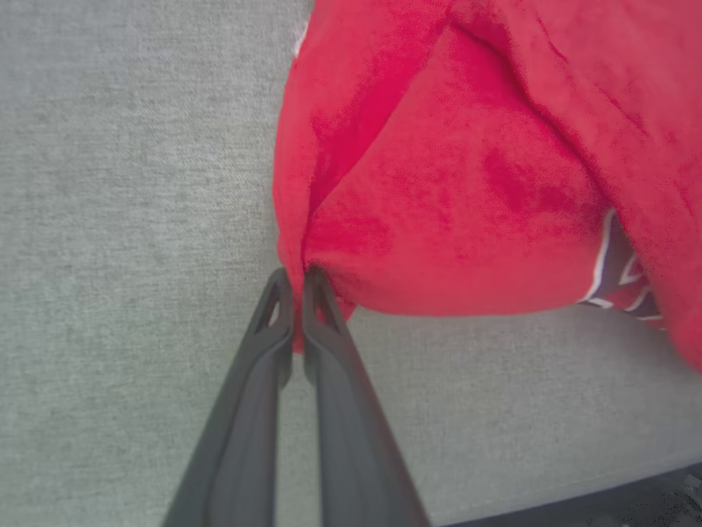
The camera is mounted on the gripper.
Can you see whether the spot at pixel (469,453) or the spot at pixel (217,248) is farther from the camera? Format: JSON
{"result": "spot at pixel (469,453)"}
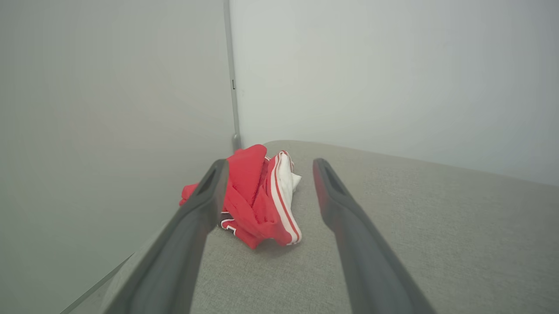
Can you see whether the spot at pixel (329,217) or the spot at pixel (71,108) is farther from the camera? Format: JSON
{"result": "spot at pixel (71,108)"}
